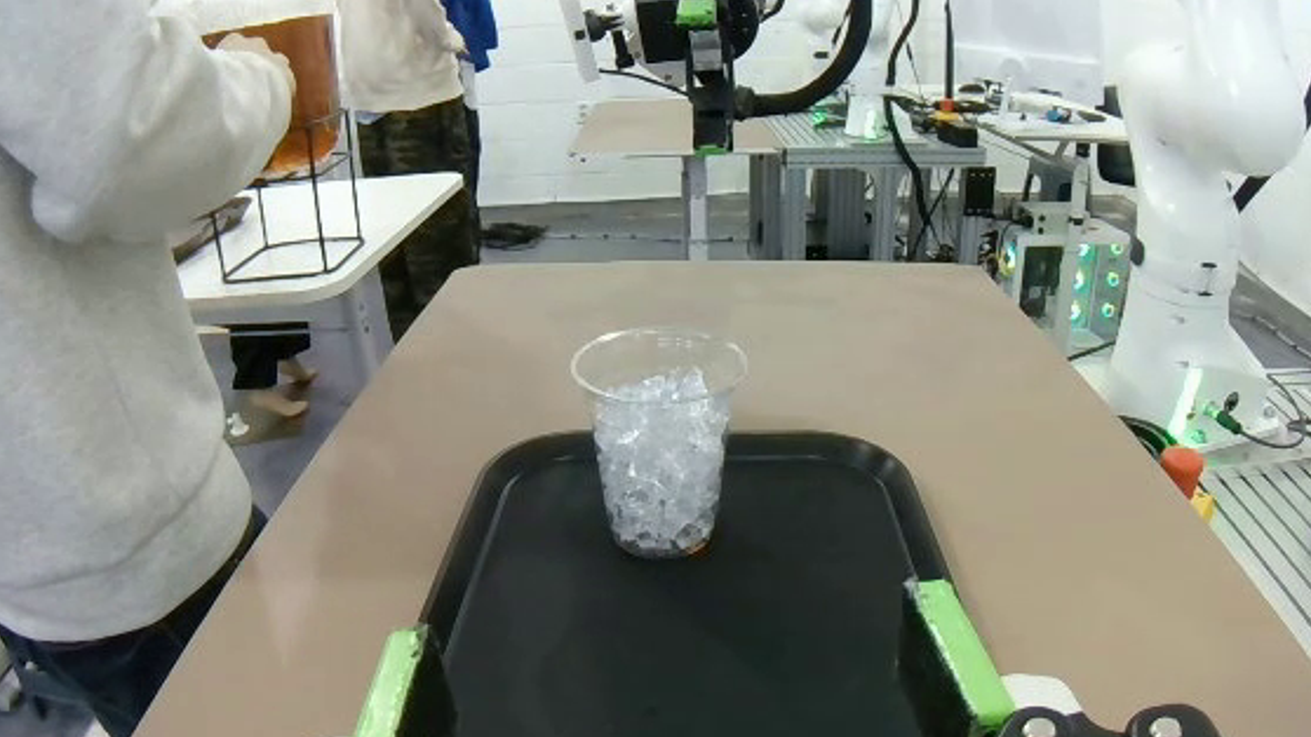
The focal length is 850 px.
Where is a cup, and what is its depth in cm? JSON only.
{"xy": [654, 463], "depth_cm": 42.5}
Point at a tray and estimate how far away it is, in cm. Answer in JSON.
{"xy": [687, 728], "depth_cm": 34.9}
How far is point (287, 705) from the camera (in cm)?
35.7
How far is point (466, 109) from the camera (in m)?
2.234
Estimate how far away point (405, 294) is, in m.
2.239
